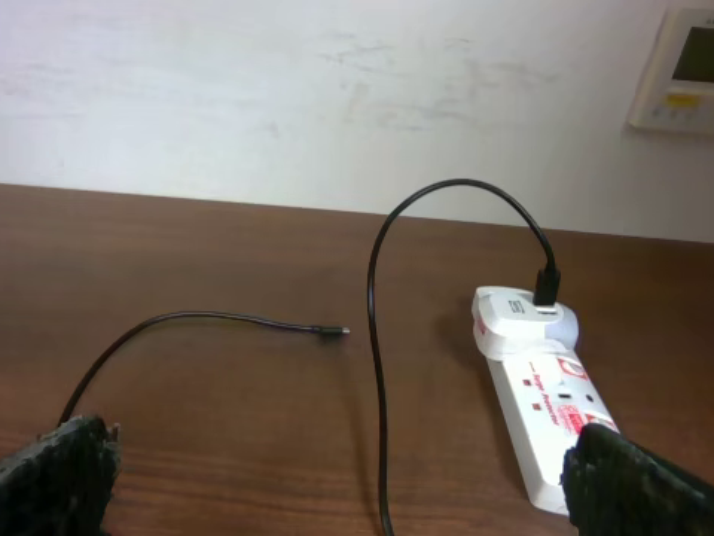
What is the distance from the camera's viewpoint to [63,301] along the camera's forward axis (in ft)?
1.33

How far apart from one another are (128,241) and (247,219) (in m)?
0.14

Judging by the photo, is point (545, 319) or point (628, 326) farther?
point (628, 326)

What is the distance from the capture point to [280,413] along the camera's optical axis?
323 mm

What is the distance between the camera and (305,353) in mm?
377

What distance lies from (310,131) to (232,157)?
101mm

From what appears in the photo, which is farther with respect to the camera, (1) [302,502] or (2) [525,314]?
(2) [525,314]

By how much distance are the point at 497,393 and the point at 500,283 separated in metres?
0.18

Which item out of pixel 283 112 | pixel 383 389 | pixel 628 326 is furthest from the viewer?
pixel 283 112

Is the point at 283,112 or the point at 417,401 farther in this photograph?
the point at 283,112

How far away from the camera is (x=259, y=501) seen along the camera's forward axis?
26.6 cm

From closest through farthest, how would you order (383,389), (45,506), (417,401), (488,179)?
(45,506), (383,389), (417,401), (488,179)

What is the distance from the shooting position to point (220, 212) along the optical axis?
1.930 ft

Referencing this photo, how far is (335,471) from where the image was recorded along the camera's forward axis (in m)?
0.29

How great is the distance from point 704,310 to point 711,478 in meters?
0.24

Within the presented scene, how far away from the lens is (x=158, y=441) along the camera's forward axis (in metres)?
0.29

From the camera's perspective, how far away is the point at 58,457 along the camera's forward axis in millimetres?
77

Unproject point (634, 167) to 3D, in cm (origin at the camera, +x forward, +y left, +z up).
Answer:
(59.4, -33.9, 12.3)

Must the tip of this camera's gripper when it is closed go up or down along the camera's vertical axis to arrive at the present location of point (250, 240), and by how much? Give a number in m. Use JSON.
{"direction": "up", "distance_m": 0.065}

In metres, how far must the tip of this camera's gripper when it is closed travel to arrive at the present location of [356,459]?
0.22

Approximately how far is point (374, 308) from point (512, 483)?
188 mm

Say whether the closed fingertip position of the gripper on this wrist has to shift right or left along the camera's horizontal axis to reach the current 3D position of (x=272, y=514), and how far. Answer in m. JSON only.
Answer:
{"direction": "left", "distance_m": 0.043}

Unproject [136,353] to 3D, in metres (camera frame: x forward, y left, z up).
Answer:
(0.359, 0.166, -0.064)

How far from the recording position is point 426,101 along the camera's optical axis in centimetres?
55.5

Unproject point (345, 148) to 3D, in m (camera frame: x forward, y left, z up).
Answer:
(0.583, 0.014, 0.145)

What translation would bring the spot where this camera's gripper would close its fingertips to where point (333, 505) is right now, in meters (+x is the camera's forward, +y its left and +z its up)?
(0.174, 0.010, -0.098)

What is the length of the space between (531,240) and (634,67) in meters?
0.22
